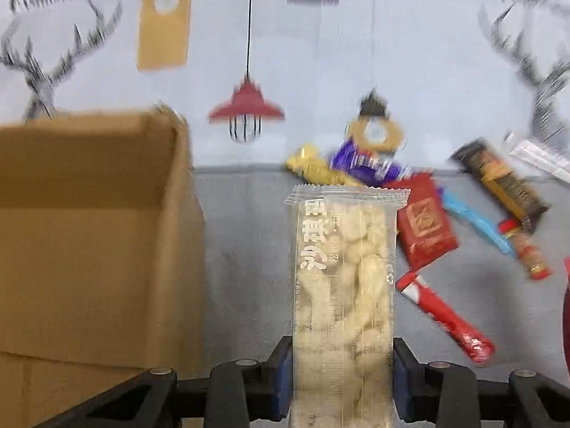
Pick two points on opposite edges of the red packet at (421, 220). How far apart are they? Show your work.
Real size ≈ 7.8 cm
Opposite edges: (406, 178), (435, 259)
Apparent size = sqrt((435 - 406)^2 + (259 - 178)^2) = 86 px
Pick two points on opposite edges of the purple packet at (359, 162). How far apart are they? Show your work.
Real size ≈ 6.0 cm
Opposite edges: (336, 152), (396, 180)
Apparent size = sqrt((396 - 336)^2 + (180 - 152)^2) = 66 px
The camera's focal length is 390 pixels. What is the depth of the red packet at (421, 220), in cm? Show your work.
Depth = focal length * real size / apparent size = 390 * 7.8 / 86 = 35.4 cm
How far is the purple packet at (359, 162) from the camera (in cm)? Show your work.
Depth = focal length * real size / apparent size = 390 * 6.0 / 66 = 35.5 cm
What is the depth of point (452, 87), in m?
0.41
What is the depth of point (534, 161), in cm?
42.8
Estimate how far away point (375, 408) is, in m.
0.14
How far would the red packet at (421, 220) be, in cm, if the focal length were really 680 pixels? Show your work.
Depth = focal length * real size / apparent size = 680 * 7.8 / 86 = 61.7 cm
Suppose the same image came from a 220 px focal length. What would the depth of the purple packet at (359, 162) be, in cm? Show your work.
Depth = focal length * real size / apparent size = 220 * 6.0 / 66 = 20.0 cm
